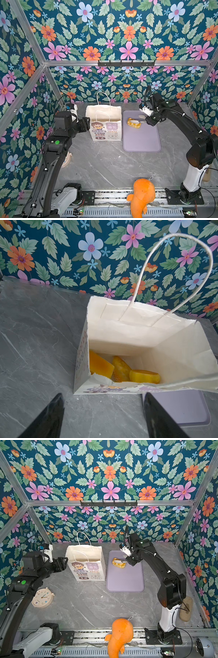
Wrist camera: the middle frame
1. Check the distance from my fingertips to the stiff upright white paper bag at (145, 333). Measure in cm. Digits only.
21.6
